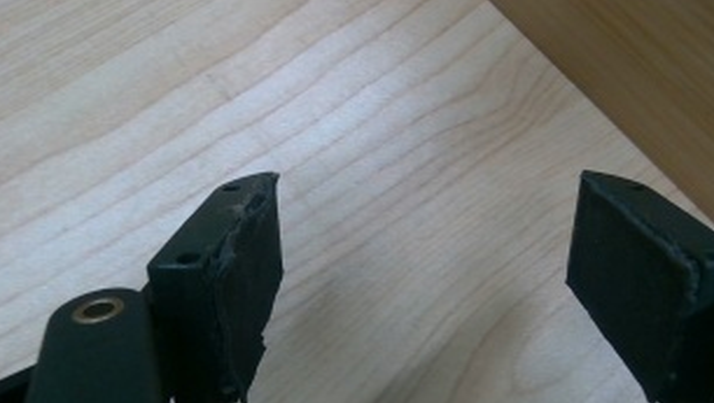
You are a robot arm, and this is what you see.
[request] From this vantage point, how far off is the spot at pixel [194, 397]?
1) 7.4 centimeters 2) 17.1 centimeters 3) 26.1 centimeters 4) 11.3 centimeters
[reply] 1
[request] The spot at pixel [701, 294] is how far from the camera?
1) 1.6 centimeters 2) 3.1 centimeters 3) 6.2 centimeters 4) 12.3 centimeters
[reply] 3
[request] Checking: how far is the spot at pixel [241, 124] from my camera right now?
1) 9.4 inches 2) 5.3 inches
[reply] 2
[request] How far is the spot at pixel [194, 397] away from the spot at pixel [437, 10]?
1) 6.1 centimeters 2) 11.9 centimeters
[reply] 2
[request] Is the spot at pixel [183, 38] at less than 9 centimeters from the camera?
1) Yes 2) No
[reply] 2
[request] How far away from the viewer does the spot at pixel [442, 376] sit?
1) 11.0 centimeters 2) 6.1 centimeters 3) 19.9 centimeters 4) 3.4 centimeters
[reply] 1
